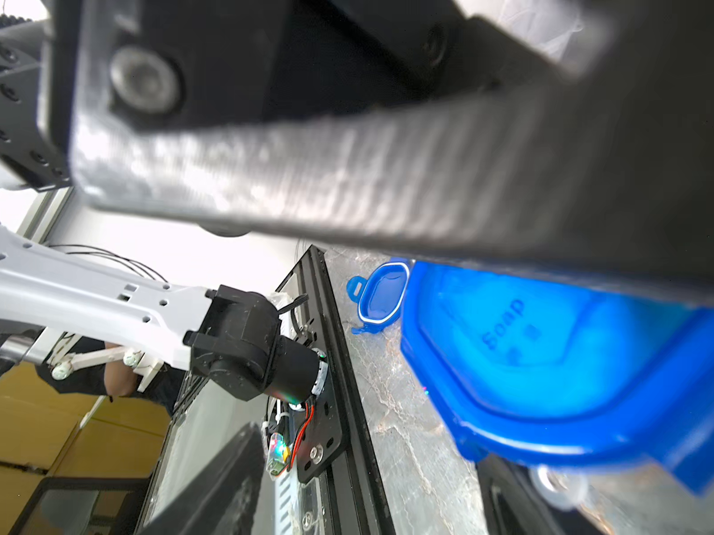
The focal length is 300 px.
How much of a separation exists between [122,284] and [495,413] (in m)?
0.317

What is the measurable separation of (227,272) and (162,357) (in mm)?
369

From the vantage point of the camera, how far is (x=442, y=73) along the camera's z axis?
83mm

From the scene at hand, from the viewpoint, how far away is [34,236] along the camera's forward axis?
1.632 feet

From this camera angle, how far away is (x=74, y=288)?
0.258m

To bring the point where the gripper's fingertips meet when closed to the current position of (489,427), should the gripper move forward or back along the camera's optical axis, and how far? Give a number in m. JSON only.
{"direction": "back", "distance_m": 0.017}

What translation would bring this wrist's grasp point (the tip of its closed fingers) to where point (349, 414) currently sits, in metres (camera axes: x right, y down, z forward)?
(-0.012, 0.090, 0.212)

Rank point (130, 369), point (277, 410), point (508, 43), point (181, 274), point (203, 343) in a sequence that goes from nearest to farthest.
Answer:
point (508, 43), point (203, 343), point (277, 410), point (181, 274), point (130, 369)

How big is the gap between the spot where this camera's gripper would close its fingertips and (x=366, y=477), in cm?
19.6

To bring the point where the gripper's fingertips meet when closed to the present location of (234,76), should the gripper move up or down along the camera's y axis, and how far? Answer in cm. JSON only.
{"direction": "up", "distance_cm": 7.6}

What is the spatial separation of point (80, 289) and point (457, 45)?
323 mm

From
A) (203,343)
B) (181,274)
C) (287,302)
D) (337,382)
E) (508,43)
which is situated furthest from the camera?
(181,274)

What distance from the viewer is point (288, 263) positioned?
0.662 metres

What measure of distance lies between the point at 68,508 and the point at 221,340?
146.9 cm

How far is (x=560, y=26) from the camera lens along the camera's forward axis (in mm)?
314

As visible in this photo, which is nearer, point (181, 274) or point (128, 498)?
point (181, 274)

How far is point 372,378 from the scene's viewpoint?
1.012 ft

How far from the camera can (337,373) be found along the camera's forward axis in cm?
35.4

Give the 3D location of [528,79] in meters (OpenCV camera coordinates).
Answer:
(0.039, -0.040, 0.067)

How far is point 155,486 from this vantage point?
0.625 metres

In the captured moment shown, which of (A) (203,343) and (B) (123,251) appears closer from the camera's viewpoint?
(A) (203,343)

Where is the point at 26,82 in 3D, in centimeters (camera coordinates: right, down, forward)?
(-12.7, -6.6, 12.0)

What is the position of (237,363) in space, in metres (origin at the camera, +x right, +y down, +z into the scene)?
(-0.115, 0.087, 0.296)

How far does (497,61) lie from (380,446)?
0.886 feet

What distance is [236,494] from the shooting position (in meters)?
0.078

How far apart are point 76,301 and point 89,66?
0.297 meters
